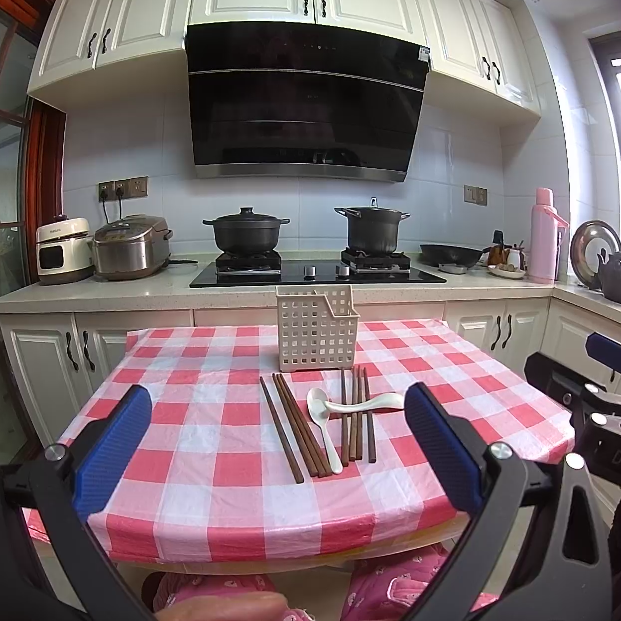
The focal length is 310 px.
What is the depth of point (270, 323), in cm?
80.6
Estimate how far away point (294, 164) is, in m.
1.143
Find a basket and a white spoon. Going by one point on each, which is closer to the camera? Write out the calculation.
Basket: pixel (316, 320), depth ≈ 53.0 cm
White spoon: pixel (316, 397), depth ≈ 43.9 cm
Comparison: 43.9 < 53.0
Closer: white spoon
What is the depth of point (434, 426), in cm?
8.5
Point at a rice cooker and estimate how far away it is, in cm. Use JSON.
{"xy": [64, 260], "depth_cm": 91.3}
